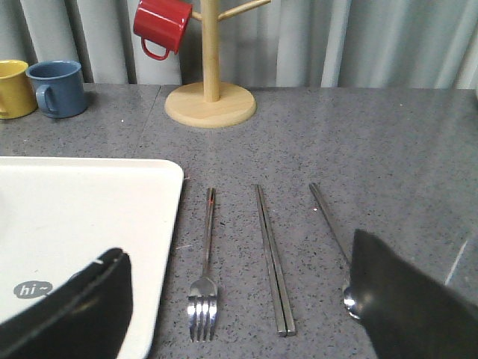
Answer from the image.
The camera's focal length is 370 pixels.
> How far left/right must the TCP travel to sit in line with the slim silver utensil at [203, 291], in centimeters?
Left 3.2 cm
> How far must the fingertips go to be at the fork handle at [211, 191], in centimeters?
31.6 cm
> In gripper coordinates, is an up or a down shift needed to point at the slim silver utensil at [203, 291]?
Down
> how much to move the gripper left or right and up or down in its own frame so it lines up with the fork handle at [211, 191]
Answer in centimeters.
Left 3.5 cm / down 10.2 cm
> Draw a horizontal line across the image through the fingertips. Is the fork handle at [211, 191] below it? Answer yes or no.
No
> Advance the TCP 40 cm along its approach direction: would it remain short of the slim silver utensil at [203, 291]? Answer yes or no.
No
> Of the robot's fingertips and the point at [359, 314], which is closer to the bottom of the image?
The point at [359, 314]
